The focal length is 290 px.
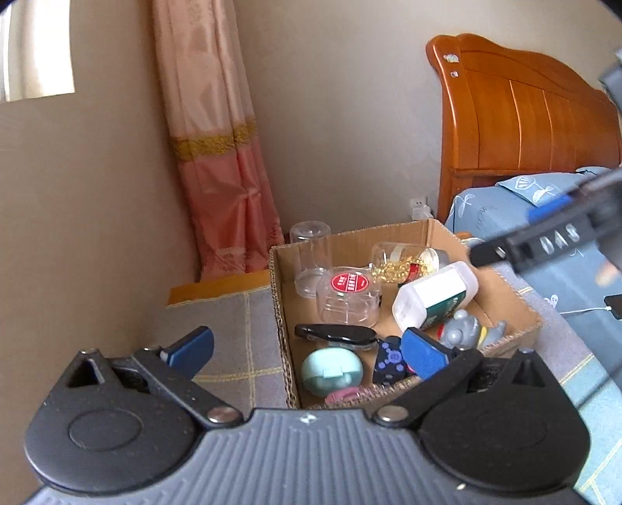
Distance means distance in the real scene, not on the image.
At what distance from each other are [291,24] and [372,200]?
76.5 centimetres

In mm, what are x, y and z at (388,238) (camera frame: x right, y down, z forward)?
(115, -31, 410)

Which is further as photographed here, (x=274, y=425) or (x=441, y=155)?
(x=441, y=155)

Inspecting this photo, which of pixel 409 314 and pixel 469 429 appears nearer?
pixel 469 429

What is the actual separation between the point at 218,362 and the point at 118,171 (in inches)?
13.93

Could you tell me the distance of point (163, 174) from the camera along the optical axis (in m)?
0.60

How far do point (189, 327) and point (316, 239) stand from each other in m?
0.21

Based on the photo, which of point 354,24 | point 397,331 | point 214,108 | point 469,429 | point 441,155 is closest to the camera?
point 469,429

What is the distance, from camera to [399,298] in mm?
292

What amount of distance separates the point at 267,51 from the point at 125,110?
611mm

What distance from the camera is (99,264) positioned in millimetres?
318

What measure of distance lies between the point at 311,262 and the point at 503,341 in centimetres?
24.7

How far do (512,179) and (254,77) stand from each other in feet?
3.35

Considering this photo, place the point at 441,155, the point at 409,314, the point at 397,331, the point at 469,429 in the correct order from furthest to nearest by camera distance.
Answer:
the point at 441,155 > the point at 397,331 > the point at 409,314 > the point at 469,429

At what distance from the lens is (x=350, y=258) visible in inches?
16.39

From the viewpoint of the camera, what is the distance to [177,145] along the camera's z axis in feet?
2.00

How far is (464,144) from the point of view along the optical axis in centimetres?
87.0

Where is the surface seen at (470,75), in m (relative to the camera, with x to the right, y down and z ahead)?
(0.605, -0.689, 0.792)

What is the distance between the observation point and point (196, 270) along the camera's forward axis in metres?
0.77

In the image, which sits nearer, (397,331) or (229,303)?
(397,331)

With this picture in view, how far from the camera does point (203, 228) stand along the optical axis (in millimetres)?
769

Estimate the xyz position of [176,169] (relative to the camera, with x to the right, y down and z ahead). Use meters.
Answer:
(-0.358, -0.244, 0.697)

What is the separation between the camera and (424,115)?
3.215 feet
